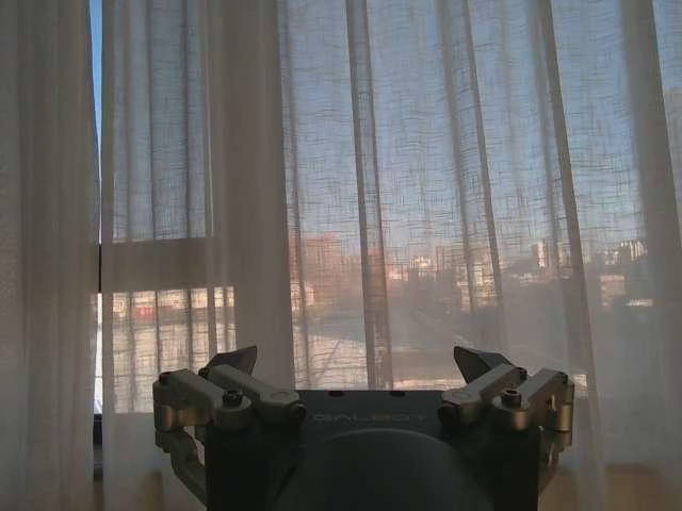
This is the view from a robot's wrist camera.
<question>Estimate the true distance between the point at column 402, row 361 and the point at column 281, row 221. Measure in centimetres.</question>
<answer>About 32.3 centimetres</answer>
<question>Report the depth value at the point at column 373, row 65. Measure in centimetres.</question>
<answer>About 75.9 centimetres</answer>
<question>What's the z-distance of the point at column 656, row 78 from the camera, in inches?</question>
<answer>About 27.6 inches</answer>
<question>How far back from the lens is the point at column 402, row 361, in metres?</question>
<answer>About 0.718 metres</answer>
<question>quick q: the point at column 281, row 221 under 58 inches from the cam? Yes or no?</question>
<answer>Yes</answer>
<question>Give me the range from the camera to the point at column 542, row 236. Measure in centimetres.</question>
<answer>About 70.9 centimetres</answer>
